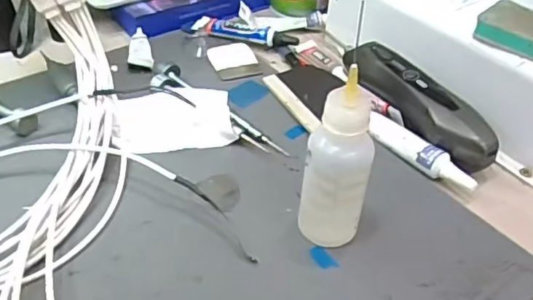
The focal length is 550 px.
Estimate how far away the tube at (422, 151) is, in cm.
36.6
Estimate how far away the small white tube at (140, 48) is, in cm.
45.2
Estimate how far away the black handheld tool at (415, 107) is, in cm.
39.2
